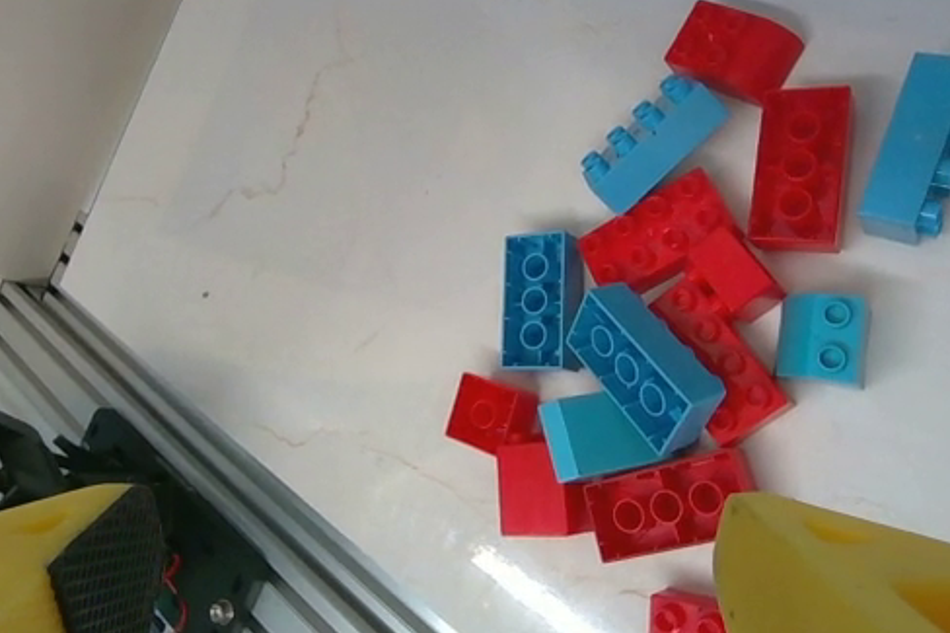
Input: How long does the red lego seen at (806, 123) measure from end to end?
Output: 6.6 centimetres
